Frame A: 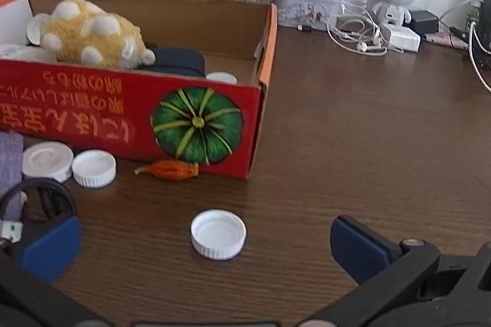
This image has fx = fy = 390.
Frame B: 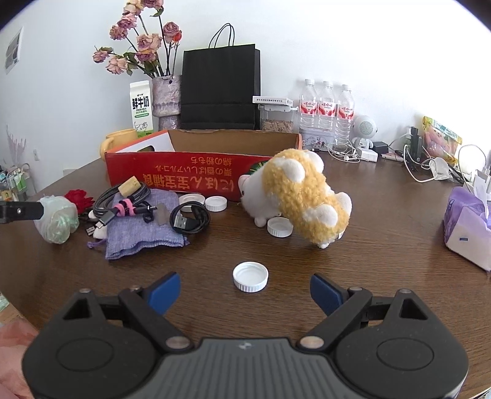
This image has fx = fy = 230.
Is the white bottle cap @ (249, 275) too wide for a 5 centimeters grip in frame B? no
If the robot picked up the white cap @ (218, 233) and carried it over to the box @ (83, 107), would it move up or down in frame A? up
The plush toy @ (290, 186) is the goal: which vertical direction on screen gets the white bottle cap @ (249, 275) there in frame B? up
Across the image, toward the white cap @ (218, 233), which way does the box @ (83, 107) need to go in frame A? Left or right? right
